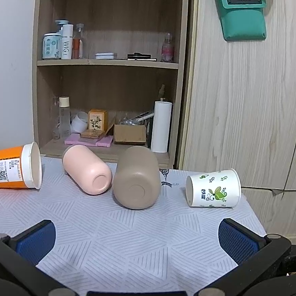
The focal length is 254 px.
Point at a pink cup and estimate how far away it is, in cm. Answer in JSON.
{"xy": [88, 172], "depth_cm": 40.6}
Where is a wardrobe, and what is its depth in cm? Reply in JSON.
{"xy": [292, 82], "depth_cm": 63.4}
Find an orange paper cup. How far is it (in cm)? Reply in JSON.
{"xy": [4, 171], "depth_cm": 38.1}
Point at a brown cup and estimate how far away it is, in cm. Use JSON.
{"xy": [137, 179], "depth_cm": 37.0}
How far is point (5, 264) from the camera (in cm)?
6.6
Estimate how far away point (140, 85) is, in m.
1.004
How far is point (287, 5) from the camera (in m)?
0.545
